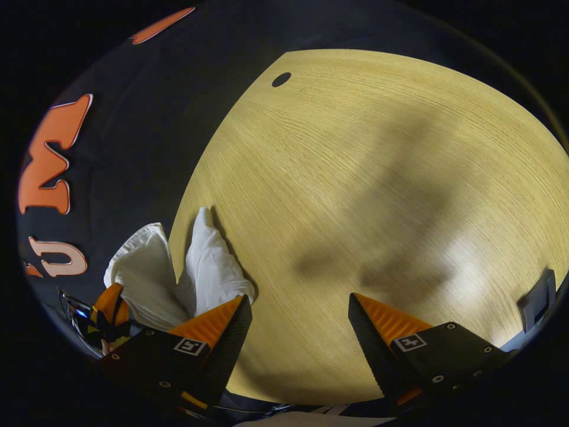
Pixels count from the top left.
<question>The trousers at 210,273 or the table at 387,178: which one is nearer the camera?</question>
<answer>table</answer>
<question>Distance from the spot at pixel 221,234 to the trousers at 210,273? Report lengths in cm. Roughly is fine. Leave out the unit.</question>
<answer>10</answer>
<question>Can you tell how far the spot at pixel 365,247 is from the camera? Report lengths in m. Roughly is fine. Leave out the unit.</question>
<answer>0.18</answer>
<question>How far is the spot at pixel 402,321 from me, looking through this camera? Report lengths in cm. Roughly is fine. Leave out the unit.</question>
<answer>8</answer>
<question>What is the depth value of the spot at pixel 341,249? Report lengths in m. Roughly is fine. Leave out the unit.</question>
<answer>0.20</answer>
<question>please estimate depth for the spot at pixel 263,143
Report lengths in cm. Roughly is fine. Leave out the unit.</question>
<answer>32</answer>
